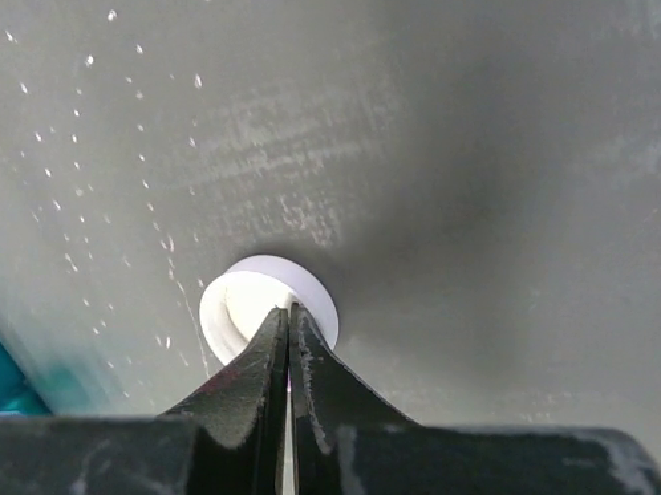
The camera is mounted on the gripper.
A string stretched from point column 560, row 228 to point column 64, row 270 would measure 16 centimetres.
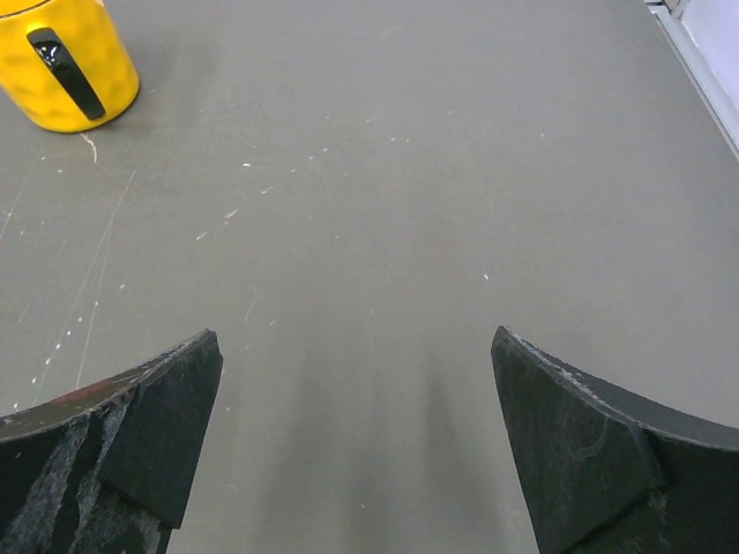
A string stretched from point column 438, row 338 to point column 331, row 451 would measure 8 centimetres.
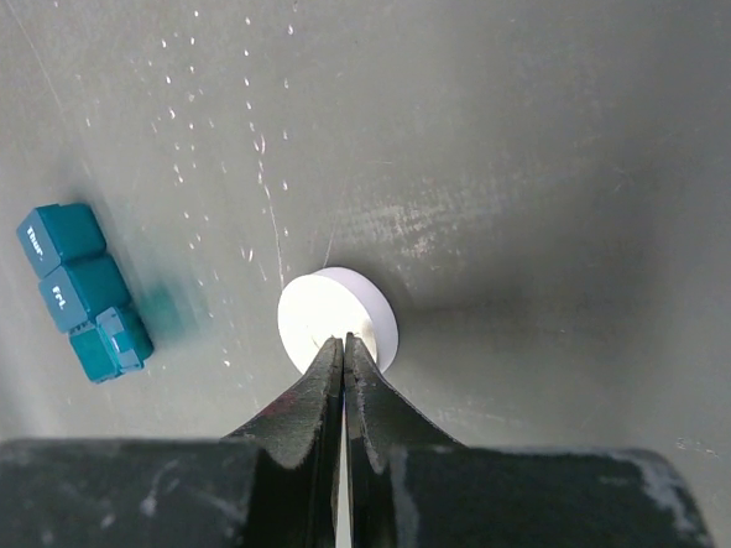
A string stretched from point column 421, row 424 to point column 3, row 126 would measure 30 centimetres.
